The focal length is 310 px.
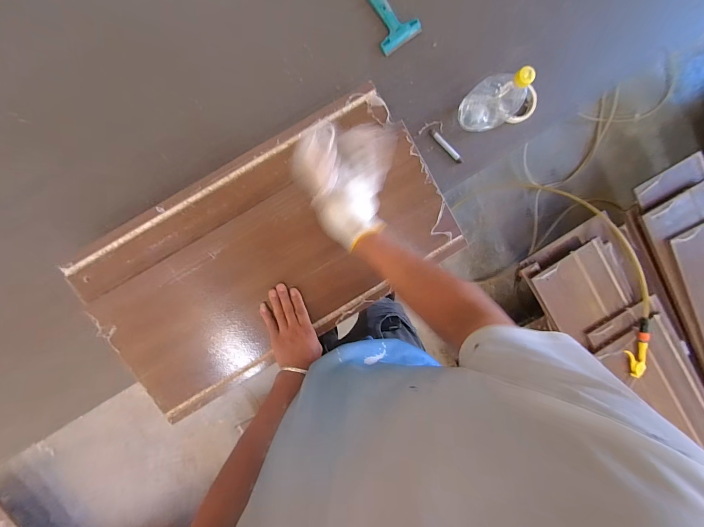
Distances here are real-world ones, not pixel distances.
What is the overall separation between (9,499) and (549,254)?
225.1 centimetres

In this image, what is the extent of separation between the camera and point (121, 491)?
1352 millimetres

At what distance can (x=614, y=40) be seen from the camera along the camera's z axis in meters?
1.101

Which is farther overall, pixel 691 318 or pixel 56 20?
pixel 691 318

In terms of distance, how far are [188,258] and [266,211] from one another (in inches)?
6.69

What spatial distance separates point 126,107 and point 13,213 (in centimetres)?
33.2

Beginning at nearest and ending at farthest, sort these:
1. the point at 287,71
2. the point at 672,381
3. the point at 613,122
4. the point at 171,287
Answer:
1. the point at 171,287
2. the point at 287,71
3. the point at 672,381
4. the point at 613,122

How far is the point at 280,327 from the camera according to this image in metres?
0.582

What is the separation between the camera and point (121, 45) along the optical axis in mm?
610

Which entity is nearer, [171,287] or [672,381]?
[171,287]

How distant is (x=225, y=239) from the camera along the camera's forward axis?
585 millimetres

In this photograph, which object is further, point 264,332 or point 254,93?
point 254,93

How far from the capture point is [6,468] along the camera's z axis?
119.4cm

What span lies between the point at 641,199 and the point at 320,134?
3.856 feet

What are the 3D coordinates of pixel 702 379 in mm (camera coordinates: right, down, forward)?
(1260, 418, 1099)

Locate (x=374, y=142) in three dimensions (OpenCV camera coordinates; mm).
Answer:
(41, -219, 554)

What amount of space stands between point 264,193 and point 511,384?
0.504 m

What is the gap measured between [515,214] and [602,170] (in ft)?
1.361

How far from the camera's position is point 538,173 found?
4.601 feet

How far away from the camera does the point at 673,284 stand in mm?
1073

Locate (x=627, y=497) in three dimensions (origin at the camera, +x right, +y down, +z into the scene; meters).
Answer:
(0.147, 0.125, 0.163)

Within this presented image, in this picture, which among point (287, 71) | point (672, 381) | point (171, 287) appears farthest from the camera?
point (672, 381)

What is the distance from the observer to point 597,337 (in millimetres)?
1042
